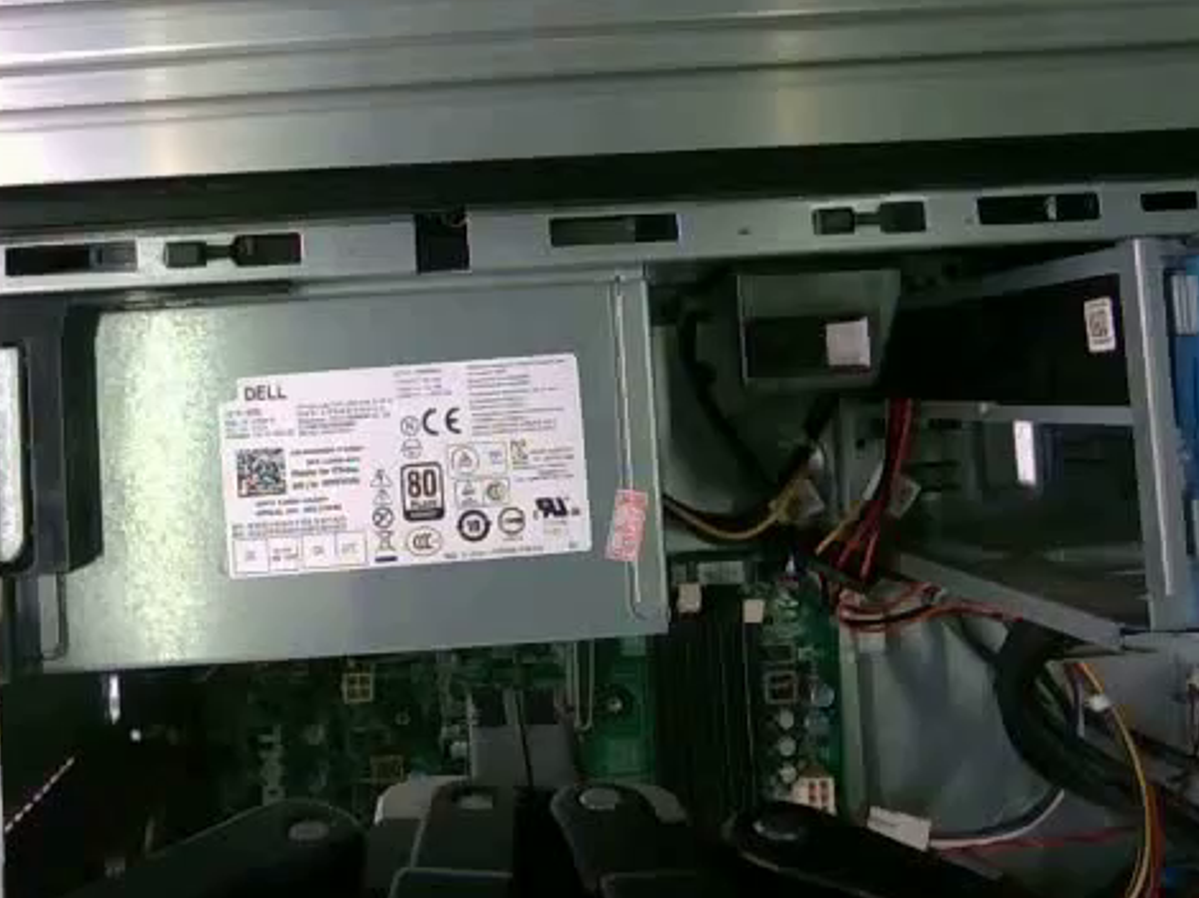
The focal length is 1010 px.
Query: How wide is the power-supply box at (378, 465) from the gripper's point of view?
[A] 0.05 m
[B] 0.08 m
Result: [B] 0.08 m
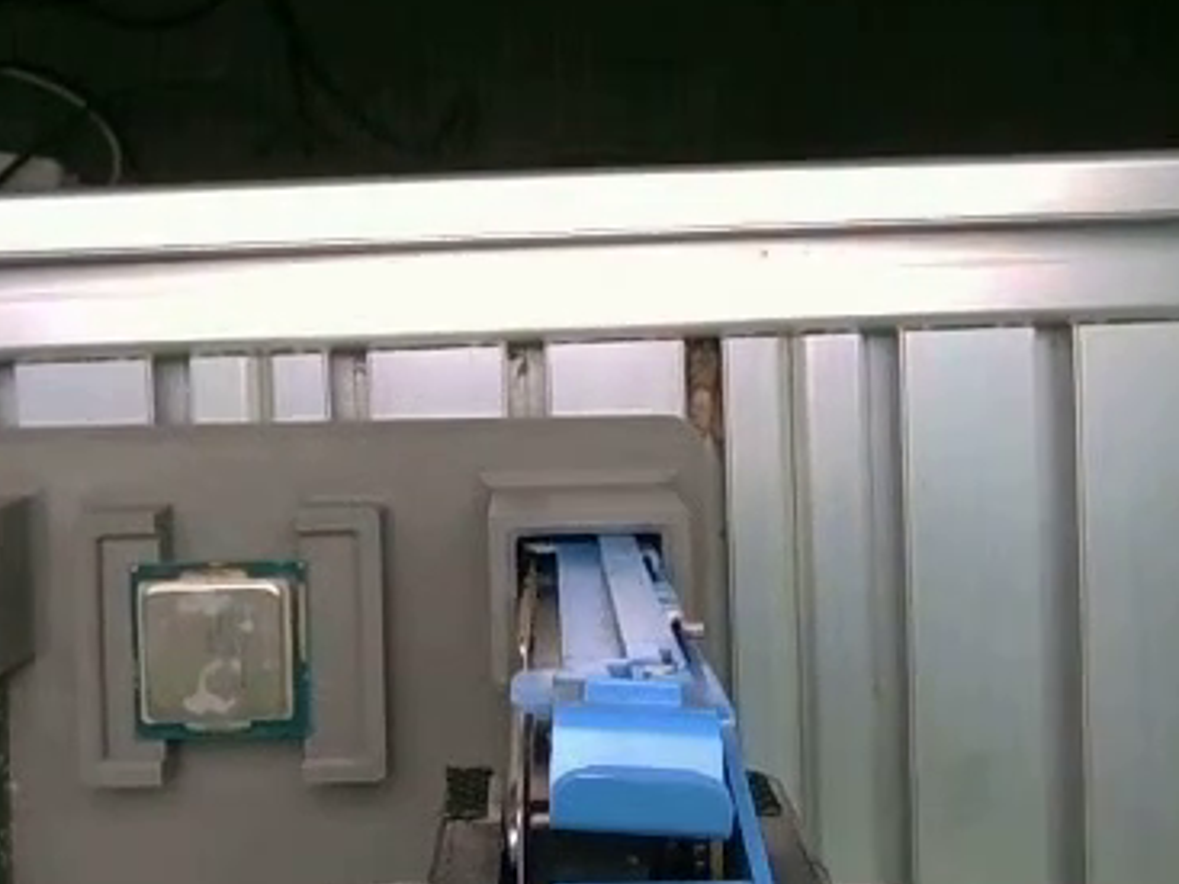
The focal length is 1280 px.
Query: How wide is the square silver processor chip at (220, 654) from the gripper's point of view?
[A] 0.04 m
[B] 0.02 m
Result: [A] 0.04 m
